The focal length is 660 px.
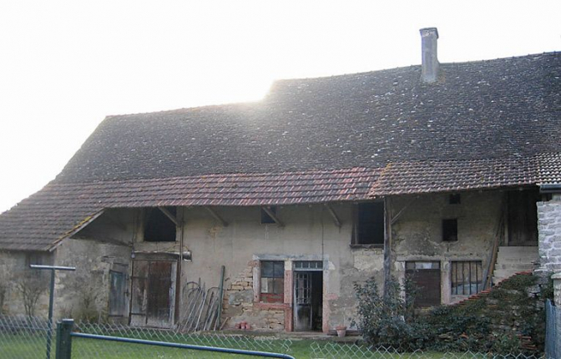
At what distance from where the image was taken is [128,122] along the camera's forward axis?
2272 centimetres

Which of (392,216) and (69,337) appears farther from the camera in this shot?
(392,216)

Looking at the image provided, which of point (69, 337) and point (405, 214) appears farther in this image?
point (405, 214)

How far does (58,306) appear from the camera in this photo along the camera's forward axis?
16531 millimetres

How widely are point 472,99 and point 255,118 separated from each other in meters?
6.53

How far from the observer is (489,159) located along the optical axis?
50.4 ft

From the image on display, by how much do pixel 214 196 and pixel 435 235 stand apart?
555cm

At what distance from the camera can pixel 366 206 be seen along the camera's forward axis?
656 inches

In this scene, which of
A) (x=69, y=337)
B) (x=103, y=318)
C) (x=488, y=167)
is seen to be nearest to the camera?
(x=69, y=337)

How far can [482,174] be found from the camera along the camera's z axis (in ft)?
48.0

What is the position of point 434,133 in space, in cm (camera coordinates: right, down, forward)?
(399, -120, 1716)

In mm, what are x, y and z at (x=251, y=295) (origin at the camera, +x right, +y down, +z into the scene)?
(-745, 2989, 17141)

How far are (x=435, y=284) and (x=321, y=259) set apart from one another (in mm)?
2817

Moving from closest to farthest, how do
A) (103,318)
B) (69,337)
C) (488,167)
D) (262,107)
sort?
(69,337)
(488,167)
(103,318)
(262,107)

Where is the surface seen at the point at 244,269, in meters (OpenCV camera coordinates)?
(-0.95, 2.34, 17.30)

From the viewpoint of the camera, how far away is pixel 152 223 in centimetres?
1886

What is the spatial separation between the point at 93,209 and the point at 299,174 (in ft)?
18.7

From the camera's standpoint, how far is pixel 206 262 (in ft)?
58.2

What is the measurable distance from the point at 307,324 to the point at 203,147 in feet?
20.1

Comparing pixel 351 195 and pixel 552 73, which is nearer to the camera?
pixel 351 195

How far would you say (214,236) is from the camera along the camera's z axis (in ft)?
58.2

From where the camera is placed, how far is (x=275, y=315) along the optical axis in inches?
663

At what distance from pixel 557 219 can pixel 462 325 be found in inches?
112
